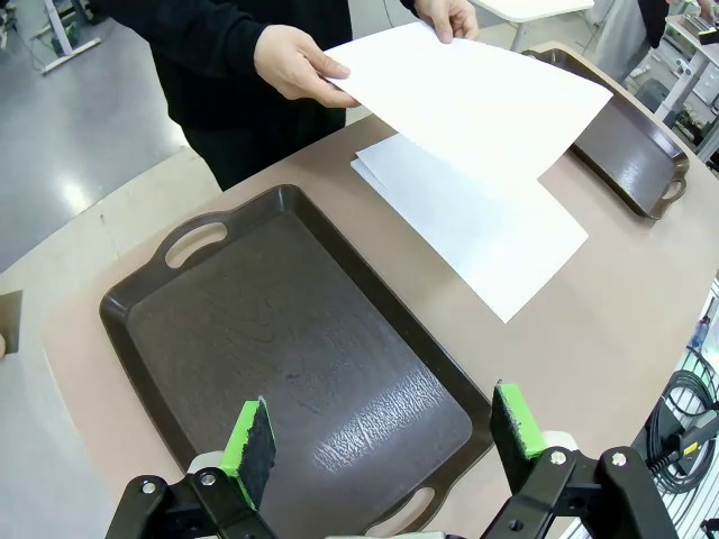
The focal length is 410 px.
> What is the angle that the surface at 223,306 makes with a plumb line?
Approximately 89°.
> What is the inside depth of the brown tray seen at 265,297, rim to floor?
Approximately 2 cm.
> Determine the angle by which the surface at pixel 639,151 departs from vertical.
Approximately 90°.
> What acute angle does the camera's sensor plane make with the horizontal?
Approximately 24°.
